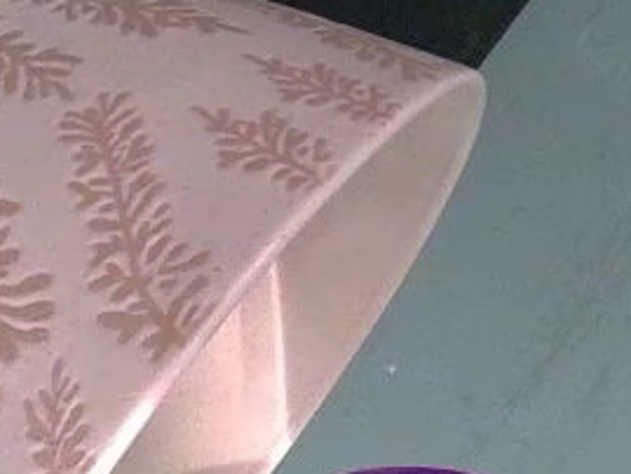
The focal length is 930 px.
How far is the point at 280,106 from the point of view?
0.116m

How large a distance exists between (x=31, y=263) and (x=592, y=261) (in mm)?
763

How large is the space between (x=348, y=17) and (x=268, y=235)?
22.8 centimetres

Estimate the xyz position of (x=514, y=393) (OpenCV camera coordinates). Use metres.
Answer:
(0.173, 0.135, 0.797)

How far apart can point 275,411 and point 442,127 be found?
85 mm

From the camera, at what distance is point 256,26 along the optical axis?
0.435ft

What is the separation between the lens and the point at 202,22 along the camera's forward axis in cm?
13.2

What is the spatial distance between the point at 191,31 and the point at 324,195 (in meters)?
0.037

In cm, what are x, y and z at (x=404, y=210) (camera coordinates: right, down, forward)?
(2.0, -0.6, 20.4)

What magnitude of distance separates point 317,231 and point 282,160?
4.12 inches

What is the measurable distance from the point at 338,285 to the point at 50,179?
0.375ft

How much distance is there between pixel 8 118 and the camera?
4.63 inches

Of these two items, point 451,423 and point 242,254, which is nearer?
point 242,254

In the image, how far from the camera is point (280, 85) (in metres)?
0.119

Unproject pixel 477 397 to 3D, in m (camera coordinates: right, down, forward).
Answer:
(0.141, 0.140, 0.800)

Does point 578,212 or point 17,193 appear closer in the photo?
point 17,193

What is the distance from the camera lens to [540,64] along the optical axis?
86.5 centimetres

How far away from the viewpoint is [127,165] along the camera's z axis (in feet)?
0.362

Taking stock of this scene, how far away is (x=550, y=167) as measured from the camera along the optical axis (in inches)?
33.08

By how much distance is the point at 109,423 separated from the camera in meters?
0.097

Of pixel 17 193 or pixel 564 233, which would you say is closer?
pixel 17 193
